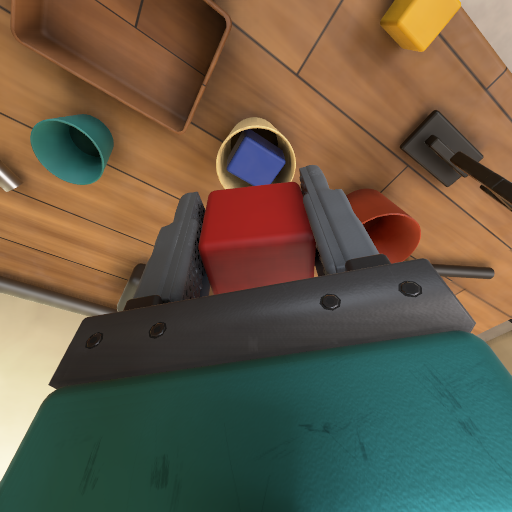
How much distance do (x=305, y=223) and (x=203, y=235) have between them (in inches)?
1.72

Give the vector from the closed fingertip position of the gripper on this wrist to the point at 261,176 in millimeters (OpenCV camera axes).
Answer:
(9, -71, 187)

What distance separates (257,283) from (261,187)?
0.168ft

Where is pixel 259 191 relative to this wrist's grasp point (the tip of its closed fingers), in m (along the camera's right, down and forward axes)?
(0.003, -0.002, -0.015)

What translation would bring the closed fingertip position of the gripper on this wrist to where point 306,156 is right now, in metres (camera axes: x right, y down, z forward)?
(0.078, -0.119, 0.249)

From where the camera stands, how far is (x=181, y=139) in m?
0.377

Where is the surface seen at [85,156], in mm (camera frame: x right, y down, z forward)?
(-244, -142, 378)

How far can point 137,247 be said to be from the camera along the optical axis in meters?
0.505

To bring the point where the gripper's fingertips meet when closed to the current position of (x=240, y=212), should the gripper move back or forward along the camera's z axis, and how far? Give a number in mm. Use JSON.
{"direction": "back", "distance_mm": 27}

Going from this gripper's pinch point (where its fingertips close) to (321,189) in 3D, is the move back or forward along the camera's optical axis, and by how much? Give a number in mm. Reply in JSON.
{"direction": "back", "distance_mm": 34}

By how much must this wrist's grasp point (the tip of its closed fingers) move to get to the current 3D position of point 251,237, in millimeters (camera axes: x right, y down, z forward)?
(0, 23, -42)

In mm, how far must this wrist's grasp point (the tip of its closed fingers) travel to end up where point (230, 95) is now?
263

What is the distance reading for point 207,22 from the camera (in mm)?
292

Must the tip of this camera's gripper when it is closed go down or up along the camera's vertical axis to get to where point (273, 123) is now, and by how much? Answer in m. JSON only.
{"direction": "up", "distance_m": 0.153}

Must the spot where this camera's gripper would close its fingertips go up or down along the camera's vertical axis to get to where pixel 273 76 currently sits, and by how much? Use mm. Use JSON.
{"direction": "up", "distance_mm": 193}

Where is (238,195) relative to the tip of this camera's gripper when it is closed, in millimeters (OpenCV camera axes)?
(-7, 0, -15)

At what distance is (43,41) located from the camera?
285 millimetres

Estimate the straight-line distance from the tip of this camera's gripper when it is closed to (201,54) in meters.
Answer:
0.268

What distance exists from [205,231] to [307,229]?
44 mm

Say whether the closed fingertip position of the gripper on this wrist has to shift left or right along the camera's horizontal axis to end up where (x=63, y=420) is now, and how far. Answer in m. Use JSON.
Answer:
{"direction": "left", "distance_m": 0.038}
